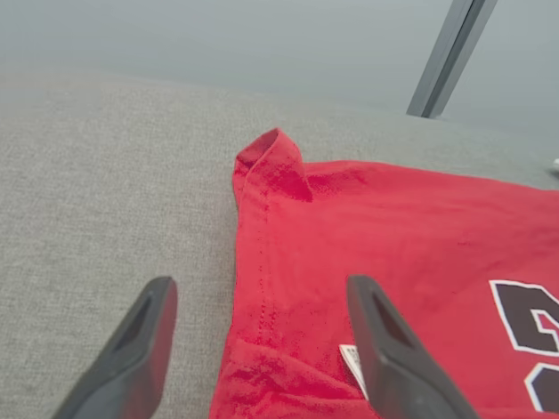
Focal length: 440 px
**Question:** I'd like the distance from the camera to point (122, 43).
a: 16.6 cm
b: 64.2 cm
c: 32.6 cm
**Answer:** b: 64.2 cm

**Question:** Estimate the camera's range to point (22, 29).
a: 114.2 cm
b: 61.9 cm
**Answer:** b: 61.9 cm

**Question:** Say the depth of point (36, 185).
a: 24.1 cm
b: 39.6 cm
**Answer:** a: 24.1 cm

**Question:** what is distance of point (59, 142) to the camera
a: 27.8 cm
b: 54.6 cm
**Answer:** a: 27.8 cm

